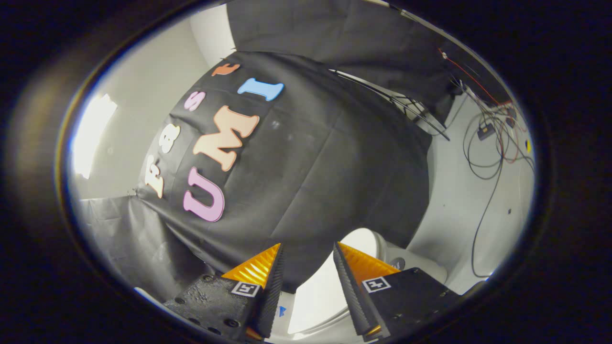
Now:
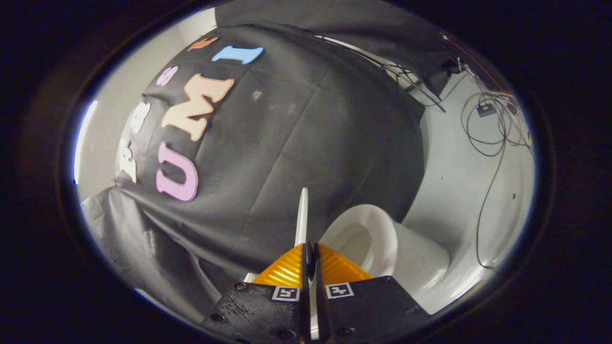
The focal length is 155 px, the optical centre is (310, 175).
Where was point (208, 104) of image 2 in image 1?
[237, 138]
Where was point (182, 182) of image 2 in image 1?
[210, 205]
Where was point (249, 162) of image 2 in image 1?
[273, 193]
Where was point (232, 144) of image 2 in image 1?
[258, 177]
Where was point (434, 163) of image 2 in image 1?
[437, 192]
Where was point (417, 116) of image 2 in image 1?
[424, 148]
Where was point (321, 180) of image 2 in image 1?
[334, 212]
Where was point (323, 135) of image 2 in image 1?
[337, 173]
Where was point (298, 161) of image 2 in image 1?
[315, 195]
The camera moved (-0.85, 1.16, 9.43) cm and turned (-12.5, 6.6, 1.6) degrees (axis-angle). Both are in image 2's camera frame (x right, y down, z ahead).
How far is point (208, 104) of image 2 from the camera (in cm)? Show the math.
In image 1: (237, 138)
Lens distortion: too large to triangulate
Depth ≈ 49.1 cm
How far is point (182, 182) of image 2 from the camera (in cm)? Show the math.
In image 1: (210, 205)
Lens distortion: too large to triangulate
Depth ≈ 55.7 cm
